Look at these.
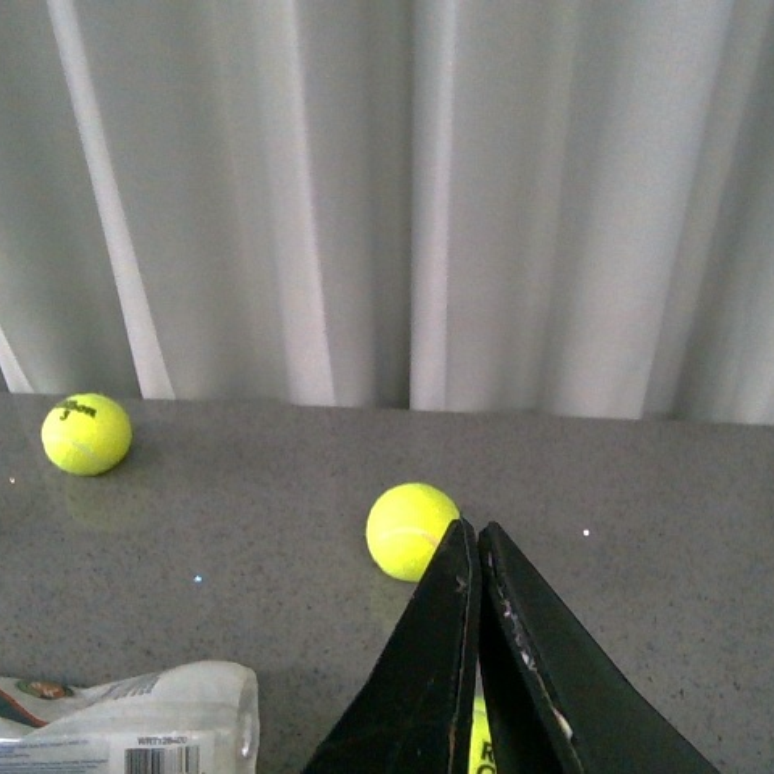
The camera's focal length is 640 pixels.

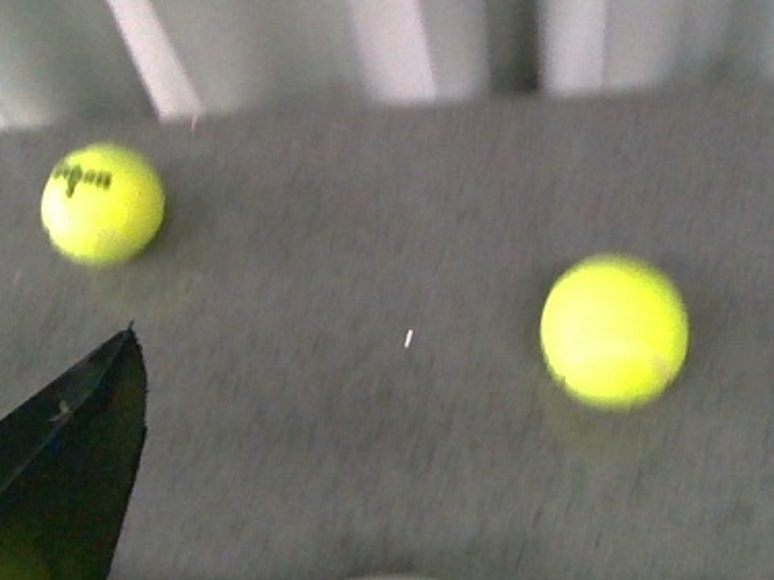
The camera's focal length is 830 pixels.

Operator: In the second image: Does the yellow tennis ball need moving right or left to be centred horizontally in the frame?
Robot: Left
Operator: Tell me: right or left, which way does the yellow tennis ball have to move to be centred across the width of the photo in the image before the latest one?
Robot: Right
